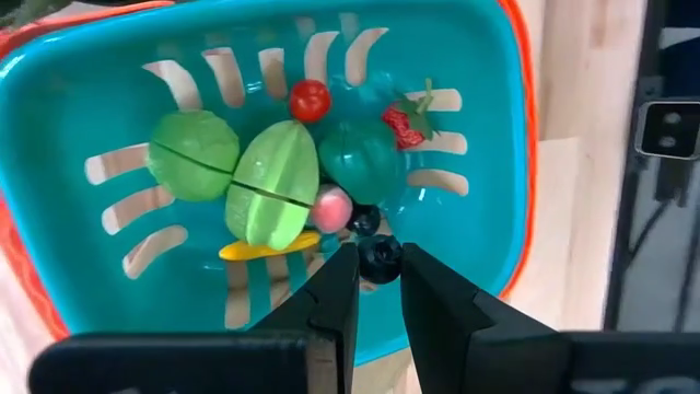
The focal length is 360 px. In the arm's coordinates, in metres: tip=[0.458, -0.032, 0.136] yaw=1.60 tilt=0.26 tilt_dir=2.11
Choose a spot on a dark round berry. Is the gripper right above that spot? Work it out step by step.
Dark round berry: at (380, 246)
Going straight down, the gripper lands at: (385, 261)
Offset right in the image ≈ -0.002 m
Offset up in the image ≈ 0.006 m
Image right, in the arm's axes = (cos(yaw), sin(yaw)) = (cos(1.60), sin(1.60)) = (-0.029, 1.000)
Image up, in the arm's axes = (-sin(yaw), cos(yaw)) = (-1.000, -0.029)
Move = offset right × image right + offset up × image up = -0.002 × (-0.029, 1.000) + 0.006 × (-1.000, -0.029) = (-0.006, -0.002) m
Target = tip + move = (0.458, -0.032) + (-0.006, -0.002) = (0.452, -0.034) m
Distance to move = √((-0.006)² + (-0.002)²) = 0.006 m
Lined up (within 0.02 m)? 0.006 < 0.02, so yes
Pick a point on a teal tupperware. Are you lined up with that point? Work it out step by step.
Teal tupperware: at (89, 96)
Going straight down, the gripper lands at: (385, 261)
Offset right in the image ≈ -0.104 m
Offset up in the image ≈ 0.053 m
Image right, in the arm's axes = (cos(yaw), sin(yaw)) = (cos(1.60), sin(1.60)) = (-0.029, 1.000)
Image up, in the arm's axes = (-sin(yaw), cos(yaw)) = (-1.000, -0.029)
Move = offset right × image right + offset up × image up = -0.104 × (-0.029, 1.000) + 0.053 × (-1.000, -0.029) = (-0.050, -0.106) m
Target = tip + move = (0.458, -0.032) + (-0.050, -0.106) = (0.408, -0.138) m
Distance to move = √((-0.050)² + (-0.106)²) = 0.117 m
Lined up (within 0.02 m)? 0.117 ≥ 0.02, so no
